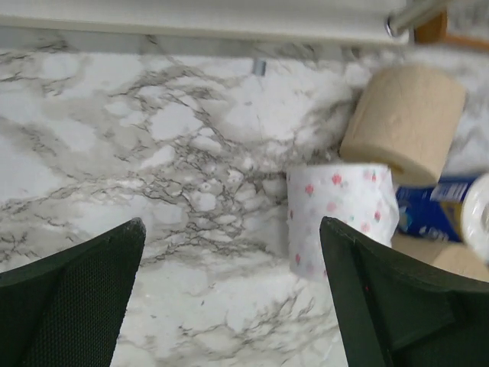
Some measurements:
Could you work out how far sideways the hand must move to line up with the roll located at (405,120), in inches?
Right: 7.0 in.
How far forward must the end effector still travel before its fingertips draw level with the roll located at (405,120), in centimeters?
17.5 cm.
